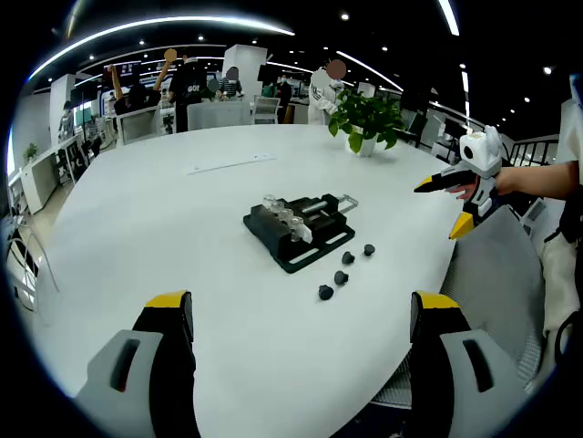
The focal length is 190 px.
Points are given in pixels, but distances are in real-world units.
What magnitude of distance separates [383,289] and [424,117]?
212.3cm

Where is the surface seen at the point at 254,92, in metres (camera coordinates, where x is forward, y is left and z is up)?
(4.499, 1.227, 3.286)

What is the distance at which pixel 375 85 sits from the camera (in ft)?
15.083

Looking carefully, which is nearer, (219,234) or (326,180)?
(219,234)

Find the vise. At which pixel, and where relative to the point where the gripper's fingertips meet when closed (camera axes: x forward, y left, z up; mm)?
[296,229], offset (142, 7, 35)

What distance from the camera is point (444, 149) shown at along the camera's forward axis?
3634 mm

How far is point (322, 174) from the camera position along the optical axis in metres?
0.549

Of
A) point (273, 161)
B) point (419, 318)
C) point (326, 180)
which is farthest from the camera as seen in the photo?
point (273, 161)

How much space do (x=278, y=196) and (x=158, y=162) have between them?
0.451 metres

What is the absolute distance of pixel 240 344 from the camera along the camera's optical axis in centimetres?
15.5

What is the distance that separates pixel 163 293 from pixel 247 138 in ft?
2.524

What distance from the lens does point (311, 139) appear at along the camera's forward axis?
0.943 metres

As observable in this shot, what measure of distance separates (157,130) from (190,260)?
198.0 centimetres

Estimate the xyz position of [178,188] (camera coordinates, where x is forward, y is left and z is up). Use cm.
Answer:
(38.6, 28.1, 5.4)

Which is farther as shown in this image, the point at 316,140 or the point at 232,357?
the point at 316,140

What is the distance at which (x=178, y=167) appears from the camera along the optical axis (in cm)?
48.1

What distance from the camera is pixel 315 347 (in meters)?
0.164

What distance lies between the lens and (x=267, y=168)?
538mm
